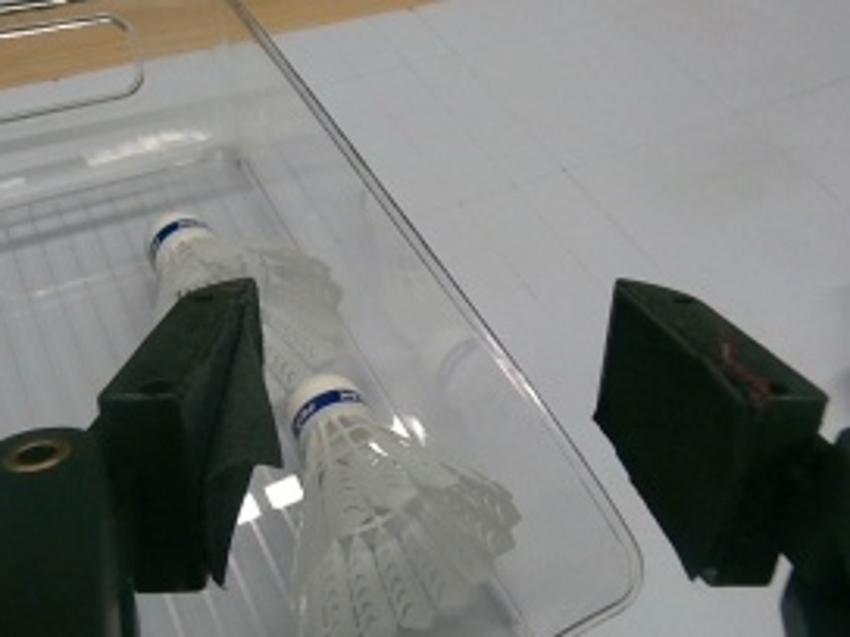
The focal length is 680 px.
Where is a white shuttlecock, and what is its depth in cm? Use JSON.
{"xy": [198, 260], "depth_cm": 22.6}
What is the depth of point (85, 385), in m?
0.234
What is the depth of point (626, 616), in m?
0.210
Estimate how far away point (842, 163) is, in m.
0.355
